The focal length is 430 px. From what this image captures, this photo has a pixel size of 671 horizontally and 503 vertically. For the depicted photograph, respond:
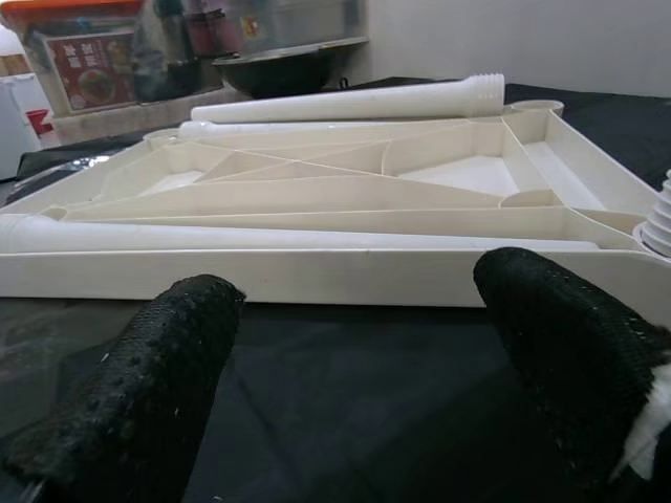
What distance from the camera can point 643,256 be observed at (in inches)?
6.71

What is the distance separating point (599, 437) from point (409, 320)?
6.51 inches

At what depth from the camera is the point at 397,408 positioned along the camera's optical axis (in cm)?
18.3

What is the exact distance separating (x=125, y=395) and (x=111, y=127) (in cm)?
128.0

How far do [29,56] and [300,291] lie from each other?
1212 mm

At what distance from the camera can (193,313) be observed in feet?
0.256

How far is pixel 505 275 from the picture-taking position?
0.303 feet

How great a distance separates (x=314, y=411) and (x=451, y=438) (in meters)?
0.059

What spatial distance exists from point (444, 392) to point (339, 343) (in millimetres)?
62

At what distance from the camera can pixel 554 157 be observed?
1.213 feet

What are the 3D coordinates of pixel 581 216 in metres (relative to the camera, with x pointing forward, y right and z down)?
(0.197, 0.114, -0.016)

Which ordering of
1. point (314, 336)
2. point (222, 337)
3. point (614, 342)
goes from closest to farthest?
point (614, 342) → point (222, 337) → point (314, 336)

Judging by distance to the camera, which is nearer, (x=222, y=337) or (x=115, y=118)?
(x=222, y=337)

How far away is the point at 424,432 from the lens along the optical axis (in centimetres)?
17.2

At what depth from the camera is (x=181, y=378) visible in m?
0.069

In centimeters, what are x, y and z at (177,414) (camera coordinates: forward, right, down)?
(6.7, -2.5, 2.6)

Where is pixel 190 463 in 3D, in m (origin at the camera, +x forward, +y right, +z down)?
(0.072, -0.025, 0.036)

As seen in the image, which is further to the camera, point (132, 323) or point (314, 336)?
point (314, 336)

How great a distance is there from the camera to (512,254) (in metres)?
0.095

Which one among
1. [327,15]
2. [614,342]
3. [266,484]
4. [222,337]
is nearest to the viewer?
[614,342]

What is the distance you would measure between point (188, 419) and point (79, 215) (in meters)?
0.309

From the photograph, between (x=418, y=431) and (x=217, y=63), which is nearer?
(x=418, y=431)

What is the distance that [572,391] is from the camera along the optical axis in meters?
0.070
